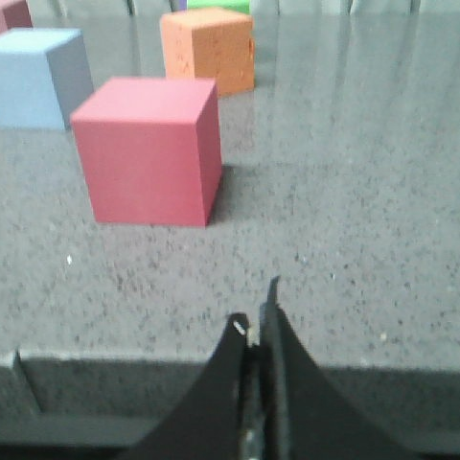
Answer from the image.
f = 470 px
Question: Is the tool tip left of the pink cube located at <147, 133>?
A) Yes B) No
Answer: B

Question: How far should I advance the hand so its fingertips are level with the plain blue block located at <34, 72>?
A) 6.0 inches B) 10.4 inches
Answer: B

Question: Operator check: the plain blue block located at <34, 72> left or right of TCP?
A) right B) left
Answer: B

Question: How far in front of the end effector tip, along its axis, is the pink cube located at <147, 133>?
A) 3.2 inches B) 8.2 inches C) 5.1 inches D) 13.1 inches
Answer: C

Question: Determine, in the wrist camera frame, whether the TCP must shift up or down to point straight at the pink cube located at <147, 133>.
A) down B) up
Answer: B

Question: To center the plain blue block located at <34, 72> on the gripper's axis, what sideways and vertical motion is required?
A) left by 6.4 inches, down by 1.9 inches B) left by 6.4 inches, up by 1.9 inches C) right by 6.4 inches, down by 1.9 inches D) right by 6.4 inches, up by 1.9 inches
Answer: B

